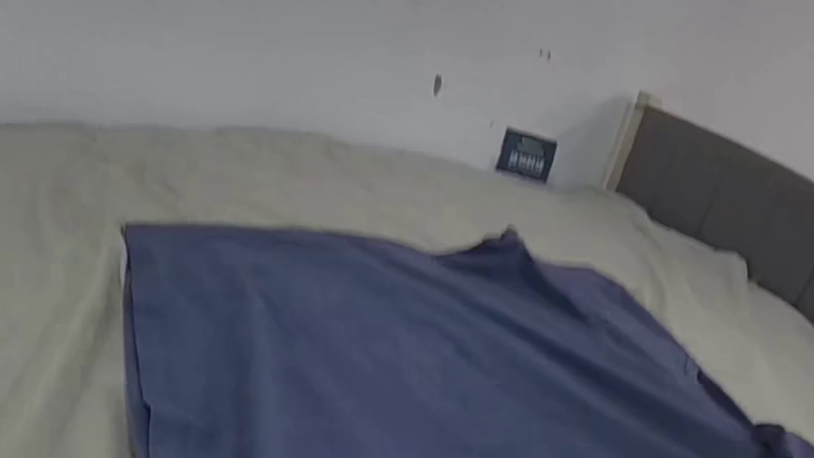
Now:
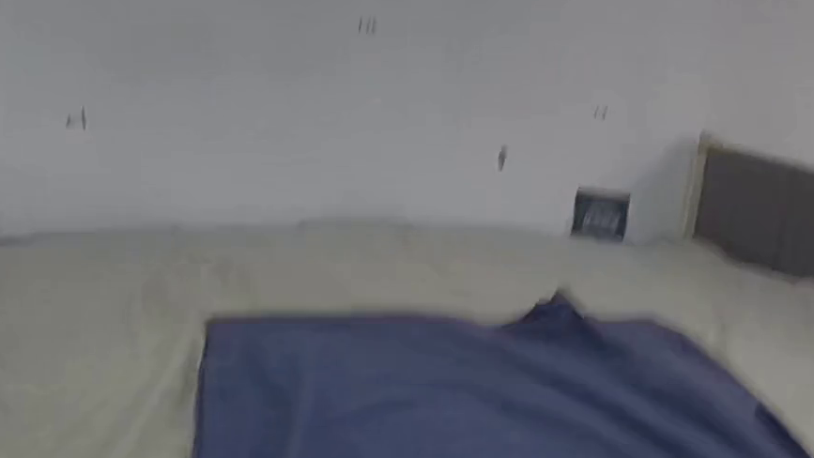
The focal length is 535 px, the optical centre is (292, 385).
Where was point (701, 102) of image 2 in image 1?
[643, 63]
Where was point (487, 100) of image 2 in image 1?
[429, 25]
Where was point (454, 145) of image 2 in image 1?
[388, 65]
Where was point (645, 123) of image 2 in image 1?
[584, 73]
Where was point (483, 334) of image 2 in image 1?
[427, 265]
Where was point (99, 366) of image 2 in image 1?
[1, 279]
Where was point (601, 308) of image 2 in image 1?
[544, 252]
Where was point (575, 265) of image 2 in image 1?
[508, 203]
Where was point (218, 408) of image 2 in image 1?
[148, 335]
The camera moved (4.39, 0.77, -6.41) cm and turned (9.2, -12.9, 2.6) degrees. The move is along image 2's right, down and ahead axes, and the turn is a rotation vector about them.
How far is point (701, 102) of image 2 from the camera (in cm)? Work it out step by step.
Match in image 1: (643, 63)
Lens distortion: too large to triangulate
Estimated depth: about 105.6 cm
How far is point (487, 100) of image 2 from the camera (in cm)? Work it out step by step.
Match in image 1: (429, 25)
Lens distortion: too large to triangulate
Estimated depth: about 107.4 cm
